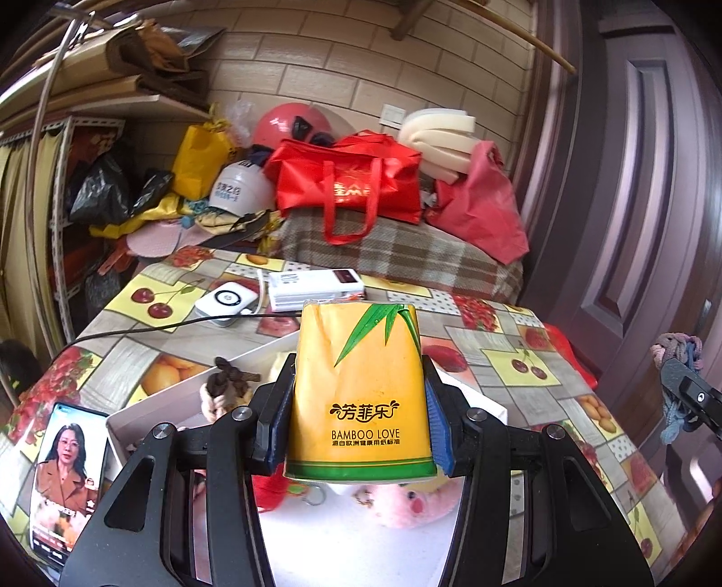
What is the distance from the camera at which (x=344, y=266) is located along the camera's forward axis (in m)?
0.724

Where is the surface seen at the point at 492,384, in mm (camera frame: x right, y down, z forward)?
(203, 132, 368)

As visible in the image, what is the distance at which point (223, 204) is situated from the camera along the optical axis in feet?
2.248

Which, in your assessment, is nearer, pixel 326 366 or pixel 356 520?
pixel 326 366

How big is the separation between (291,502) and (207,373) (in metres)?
0.127

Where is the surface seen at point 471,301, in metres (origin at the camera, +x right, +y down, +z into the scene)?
(0.262, 0.013, 0.604)

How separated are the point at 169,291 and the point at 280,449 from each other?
0.379m

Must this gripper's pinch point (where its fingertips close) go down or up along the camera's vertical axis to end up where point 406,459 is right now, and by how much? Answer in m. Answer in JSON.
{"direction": "down", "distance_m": 0.018}

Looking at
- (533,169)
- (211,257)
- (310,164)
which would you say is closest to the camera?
(211,257)

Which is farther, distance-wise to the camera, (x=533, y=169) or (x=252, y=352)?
(x=533, y=169)

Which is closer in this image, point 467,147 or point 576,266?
point 467,147

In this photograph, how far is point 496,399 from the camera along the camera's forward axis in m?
0.337

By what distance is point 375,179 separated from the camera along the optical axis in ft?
2.011

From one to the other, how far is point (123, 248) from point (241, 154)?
1.537ft

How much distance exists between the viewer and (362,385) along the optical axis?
0.091 meters

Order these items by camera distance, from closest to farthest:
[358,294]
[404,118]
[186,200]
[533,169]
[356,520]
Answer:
[356,520], [358,294], [186,200], [533,169], [404,118]

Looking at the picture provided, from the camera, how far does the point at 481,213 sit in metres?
0.679

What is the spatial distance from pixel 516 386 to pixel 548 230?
59.8cm

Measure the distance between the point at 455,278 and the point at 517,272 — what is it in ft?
0.674

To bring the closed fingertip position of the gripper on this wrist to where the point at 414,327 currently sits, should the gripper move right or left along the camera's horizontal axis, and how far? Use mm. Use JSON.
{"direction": "right", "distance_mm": 23}

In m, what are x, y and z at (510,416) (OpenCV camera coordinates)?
(0.206, 0.163, 0.309)

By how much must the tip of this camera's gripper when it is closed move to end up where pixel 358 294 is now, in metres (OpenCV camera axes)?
(0.002, -0.037, 0.308)

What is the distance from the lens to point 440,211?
78.4 cm

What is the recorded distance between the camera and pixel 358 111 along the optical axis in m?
0.833

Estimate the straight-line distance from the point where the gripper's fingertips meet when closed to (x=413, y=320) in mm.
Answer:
39

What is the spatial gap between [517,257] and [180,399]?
0.813 metres

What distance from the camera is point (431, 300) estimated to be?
566 mm
